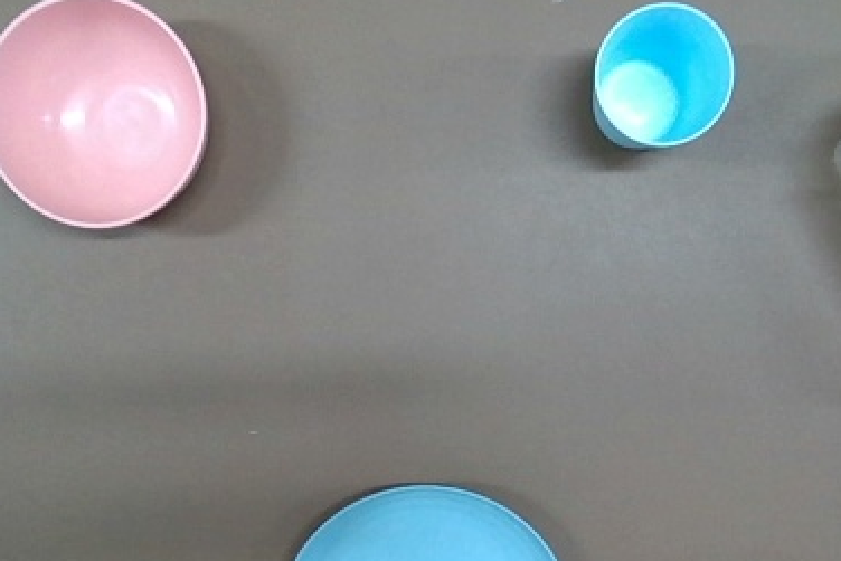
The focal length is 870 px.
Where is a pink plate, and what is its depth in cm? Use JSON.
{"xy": [90, 90], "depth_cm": 54.2}
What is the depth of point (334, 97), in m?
0.555
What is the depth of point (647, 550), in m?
0.593
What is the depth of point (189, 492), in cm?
59.5
